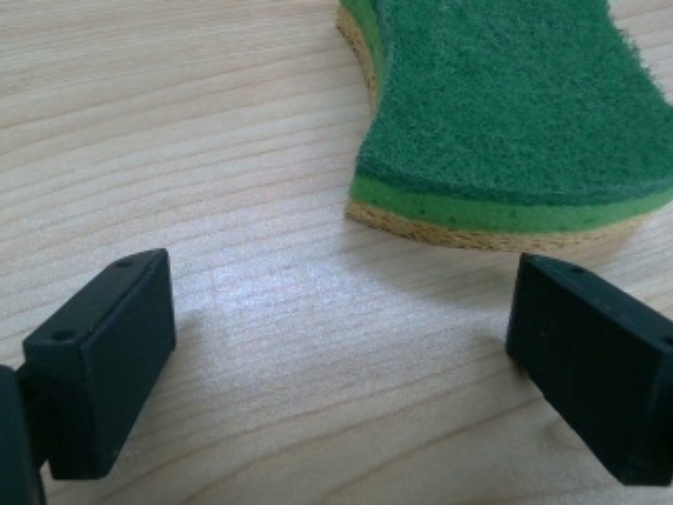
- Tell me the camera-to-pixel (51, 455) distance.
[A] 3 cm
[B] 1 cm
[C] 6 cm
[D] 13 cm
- C
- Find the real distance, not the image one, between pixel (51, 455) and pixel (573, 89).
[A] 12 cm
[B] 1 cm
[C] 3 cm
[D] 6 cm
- A
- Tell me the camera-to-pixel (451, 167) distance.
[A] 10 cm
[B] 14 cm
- A
